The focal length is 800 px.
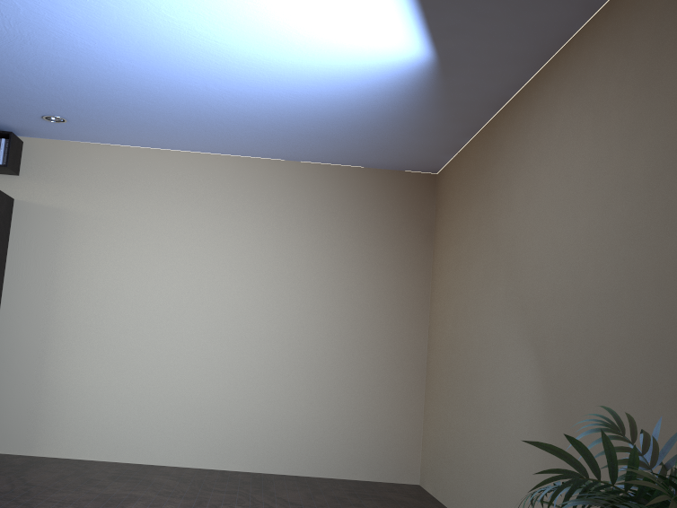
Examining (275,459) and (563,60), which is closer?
(563,60)

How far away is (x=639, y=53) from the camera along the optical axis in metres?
3.72

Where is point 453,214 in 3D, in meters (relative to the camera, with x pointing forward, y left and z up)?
(7.13, -1.02, 0.35)

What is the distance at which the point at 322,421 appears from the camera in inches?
299

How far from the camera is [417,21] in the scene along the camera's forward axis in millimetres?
4499

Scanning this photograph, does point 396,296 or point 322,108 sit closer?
point 322,108

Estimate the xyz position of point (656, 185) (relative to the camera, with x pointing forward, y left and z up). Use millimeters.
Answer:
(3453, -1349, 292)

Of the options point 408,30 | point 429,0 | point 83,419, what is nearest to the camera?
point 429,0

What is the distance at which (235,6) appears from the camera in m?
4.45

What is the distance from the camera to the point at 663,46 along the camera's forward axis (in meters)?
3.50

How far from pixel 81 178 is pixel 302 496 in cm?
370

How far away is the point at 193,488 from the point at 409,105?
11.3 ft

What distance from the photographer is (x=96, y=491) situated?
19.1 ft

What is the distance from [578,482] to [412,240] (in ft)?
20.4

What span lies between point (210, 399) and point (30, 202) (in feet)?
8.49

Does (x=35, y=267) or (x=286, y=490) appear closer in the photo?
(x=286, y=490)

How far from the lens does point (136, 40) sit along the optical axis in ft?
16.5

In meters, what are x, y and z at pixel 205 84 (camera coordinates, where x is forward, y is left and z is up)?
(5.79, 0.98, 1.24)

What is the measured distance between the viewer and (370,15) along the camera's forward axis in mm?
4466

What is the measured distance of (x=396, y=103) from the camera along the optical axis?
5.94 meters

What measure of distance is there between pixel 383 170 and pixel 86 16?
3841mm

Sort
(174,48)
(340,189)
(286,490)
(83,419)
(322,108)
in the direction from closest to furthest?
(174,48) → (322,108) → (286,490) → (83,419) → (340,189)

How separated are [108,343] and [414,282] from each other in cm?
301
